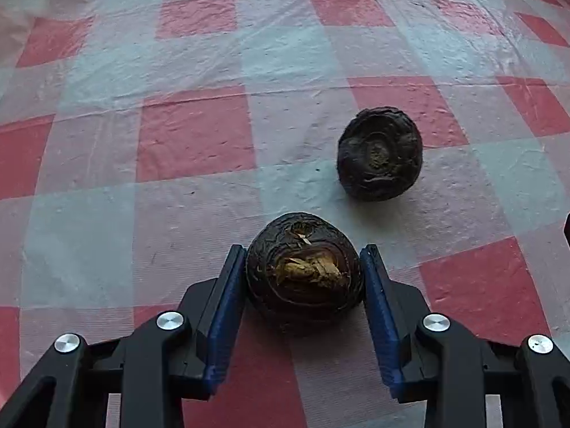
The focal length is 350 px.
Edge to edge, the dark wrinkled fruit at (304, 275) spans 3.8 cm.
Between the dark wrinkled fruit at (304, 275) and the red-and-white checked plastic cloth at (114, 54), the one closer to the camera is the dark wrinkled fruit.
